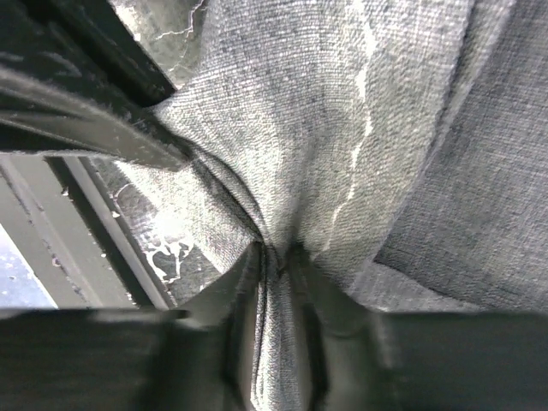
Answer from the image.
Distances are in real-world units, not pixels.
Point (157, 188) lies at a distance from point (112, 146) of about 0.041 m.
The camera is separated from point (407, 269) by 0.129 m.
Point (158, 218) sits 0.192 m from the camera.
The real-world distance between point (237, 97) and point (158, 218) is approximately 0.118 m.
Looking through the camera, point (341, 77) is about 0.093 m away.
The distance from the camera to point (375, 157) is 0.103 m.
Seen from the camera, point (112, 146) lies at a depth of 0.089 m.
